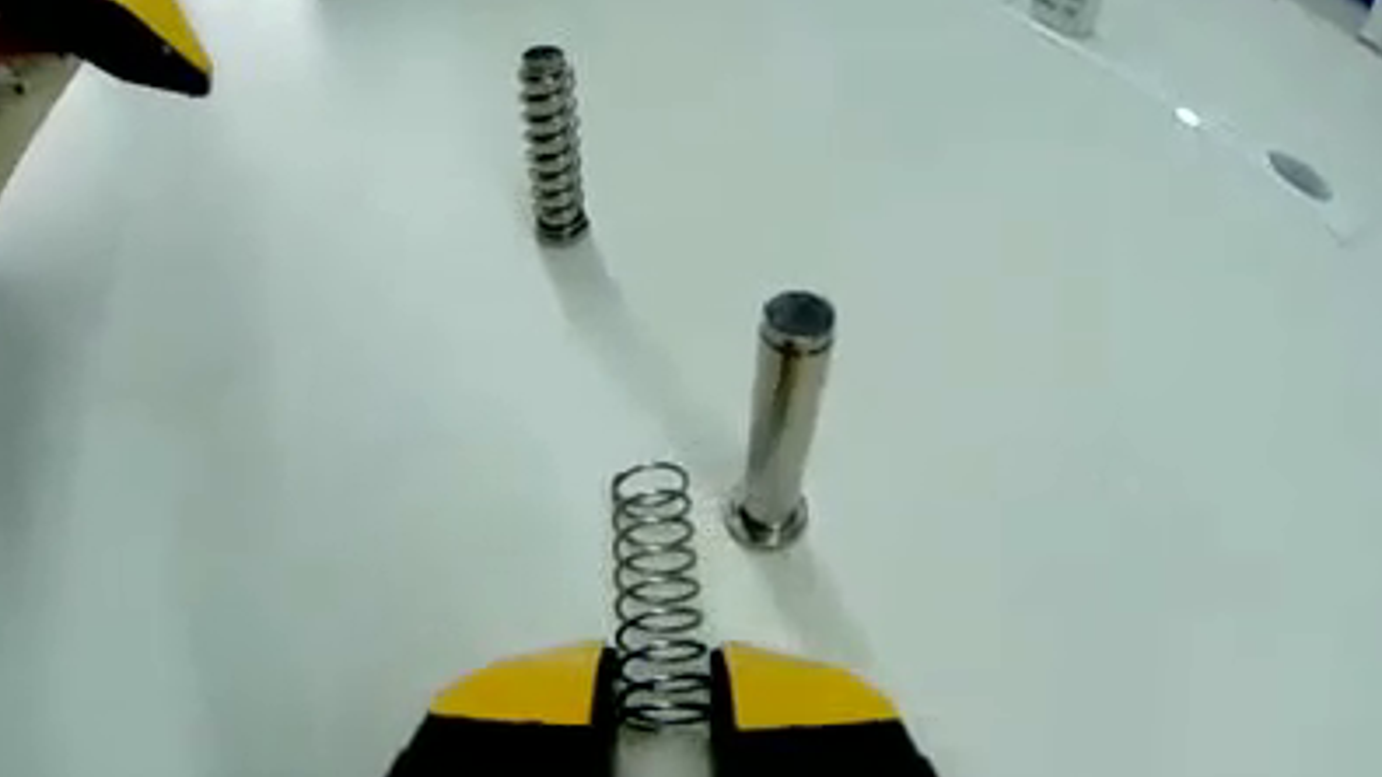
the bare pin camera distance (m) ... 0.117
depth to the loose spring (m) ... 0.136
the loose spring width estimate (m) ... 0.017
